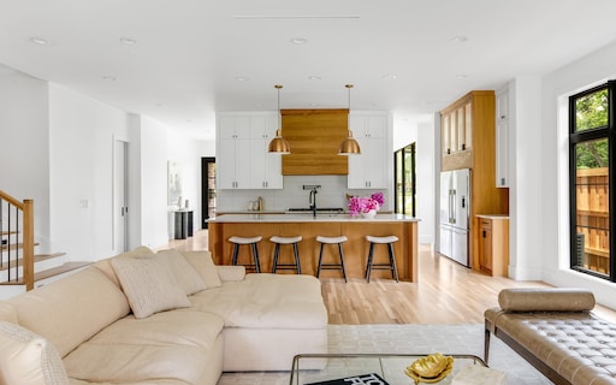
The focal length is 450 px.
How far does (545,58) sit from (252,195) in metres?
5.61

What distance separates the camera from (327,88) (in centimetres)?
683

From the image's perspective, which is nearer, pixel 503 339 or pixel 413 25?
pixel 503 339

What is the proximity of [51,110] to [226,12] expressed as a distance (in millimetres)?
3742

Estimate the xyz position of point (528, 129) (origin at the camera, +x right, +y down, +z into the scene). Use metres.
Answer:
(3.03, -0.86, 6.22)

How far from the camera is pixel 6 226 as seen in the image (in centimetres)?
614

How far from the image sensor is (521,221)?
6186mm

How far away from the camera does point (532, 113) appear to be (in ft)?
20.4

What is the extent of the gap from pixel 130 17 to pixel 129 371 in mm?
3280

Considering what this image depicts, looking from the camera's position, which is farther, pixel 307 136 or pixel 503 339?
pixel 307 136

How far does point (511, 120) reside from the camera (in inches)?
251

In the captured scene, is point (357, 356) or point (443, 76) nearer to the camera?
point (357, 356)

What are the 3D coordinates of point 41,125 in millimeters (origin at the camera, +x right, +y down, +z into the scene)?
(-3654, -912, 6282)

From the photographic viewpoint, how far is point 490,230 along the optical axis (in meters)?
6.60

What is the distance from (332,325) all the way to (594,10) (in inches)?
141

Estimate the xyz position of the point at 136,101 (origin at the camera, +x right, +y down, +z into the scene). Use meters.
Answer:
(-2.92, -1.54, 7.80)

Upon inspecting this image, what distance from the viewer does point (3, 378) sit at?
136cm

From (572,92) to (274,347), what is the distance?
15.9ft

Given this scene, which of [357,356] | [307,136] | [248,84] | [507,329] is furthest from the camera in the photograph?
[307,136]

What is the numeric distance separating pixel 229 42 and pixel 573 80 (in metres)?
4.09

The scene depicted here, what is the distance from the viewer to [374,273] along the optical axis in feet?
20.9

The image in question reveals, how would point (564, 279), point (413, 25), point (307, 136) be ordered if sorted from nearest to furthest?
point (413, 25)
point (564, 279)
point (307, 136)

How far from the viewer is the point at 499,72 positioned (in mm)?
5970
